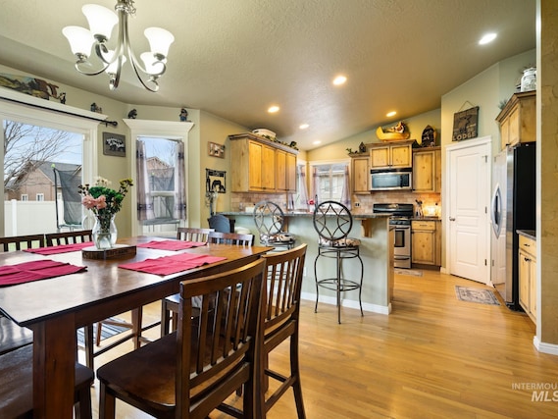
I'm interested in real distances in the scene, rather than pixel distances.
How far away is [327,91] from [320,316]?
312cm

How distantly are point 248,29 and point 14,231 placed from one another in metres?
3.04

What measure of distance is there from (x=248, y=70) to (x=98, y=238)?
2.55 m

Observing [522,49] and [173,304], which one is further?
[522,49]

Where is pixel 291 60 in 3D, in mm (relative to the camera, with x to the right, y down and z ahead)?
(138, -1668, 3213)

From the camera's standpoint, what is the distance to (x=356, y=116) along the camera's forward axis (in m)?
5.61

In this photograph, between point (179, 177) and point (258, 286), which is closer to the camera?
point (258, 286)

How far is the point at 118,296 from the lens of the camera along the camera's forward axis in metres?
1.00

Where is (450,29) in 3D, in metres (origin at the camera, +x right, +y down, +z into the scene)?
(1.85, -1.94, 3.16)

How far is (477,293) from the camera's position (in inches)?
152

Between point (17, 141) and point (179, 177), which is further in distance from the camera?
point (179, 177)

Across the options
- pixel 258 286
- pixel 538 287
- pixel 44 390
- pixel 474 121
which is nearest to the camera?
pixel 44 390

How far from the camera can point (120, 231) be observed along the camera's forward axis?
3742 millimetres

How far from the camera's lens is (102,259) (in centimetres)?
157

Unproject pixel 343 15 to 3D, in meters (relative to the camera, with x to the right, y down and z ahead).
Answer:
(0.57, -1.73, 2.57)

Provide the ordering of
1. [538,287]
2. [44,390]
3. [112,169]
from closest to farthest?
1. [44,390]
2. [538,287]
3. [112,169]

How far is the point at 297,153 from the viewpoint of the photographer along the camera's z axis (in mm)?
6582

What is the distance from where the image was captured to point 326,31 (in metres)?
2.78

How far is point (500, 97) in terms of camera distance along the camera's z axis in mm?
4132

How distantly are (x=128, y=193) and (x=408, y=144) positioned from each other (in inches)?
201

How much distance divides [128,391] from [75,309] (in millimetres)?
354

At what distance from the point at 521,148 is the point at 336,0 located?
2.42m

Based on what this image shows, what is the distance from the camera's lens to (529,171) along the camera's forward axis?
303cm
